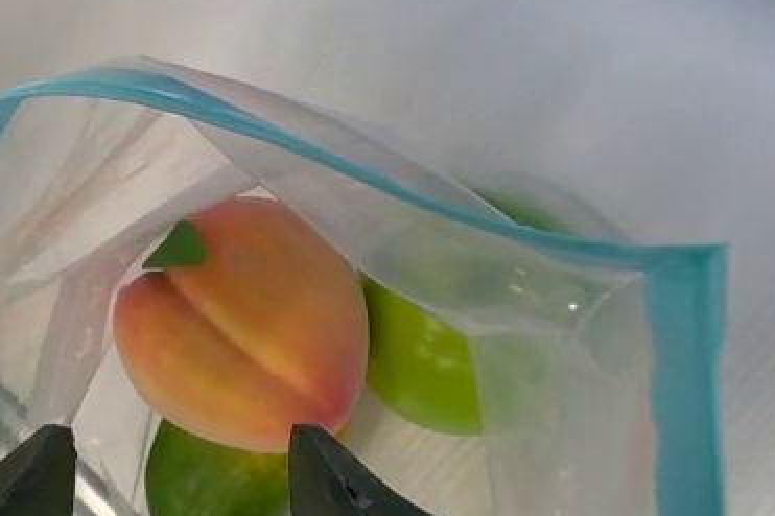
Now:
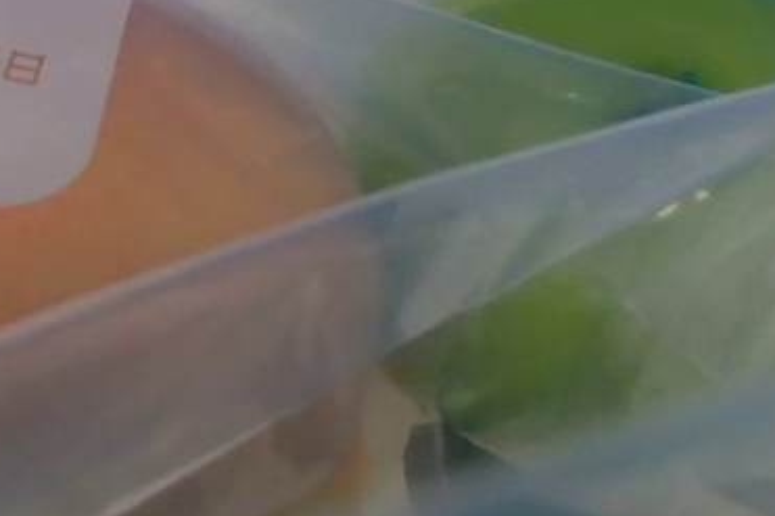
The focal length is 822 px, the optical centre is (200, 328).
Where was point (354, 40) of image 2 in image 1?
[405, 121]
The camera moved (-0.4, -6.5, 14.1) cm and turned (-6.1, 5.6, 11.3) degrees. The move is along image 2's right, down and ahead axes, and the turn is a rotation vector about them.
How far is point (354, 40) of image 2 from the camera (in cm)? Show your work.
In image 1: (405, 121)
Lens distortion: small
Without the rotation = (405, 121) rotated by (6.1, -5.6, -11.3) degrees = (274, 0)
Shift in x = 274 - 354 = -80 px
Pixels from centre = 274 - 200 = 74 px
Depth = (focal length * move right - pixels from centre * move ahead) / shift = (822 * (-0.4) - 74 * 14.1) / (-80) = (-328.8 - 1043.4) / (-80) = -1372.2 / (-80) = 17.2 cm
